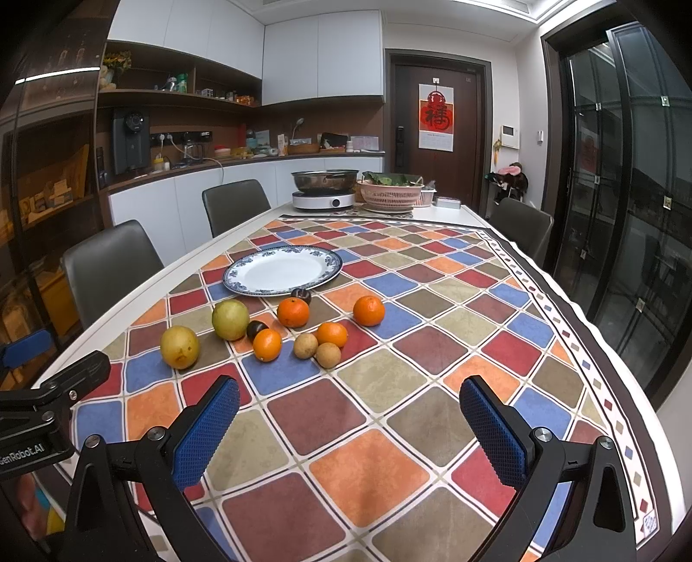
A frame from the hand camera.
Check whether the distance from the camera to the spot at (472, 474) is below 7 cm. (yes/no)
no
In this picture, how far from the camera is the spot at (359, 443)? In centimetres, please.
19.2
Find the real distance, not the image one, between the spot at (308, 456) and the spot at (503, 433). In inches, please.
6.3
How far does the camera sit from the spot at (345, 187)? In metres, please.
0.926
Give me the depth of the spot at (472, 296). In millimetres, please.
400
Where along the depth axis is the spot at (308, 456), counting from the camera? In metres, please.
0.180
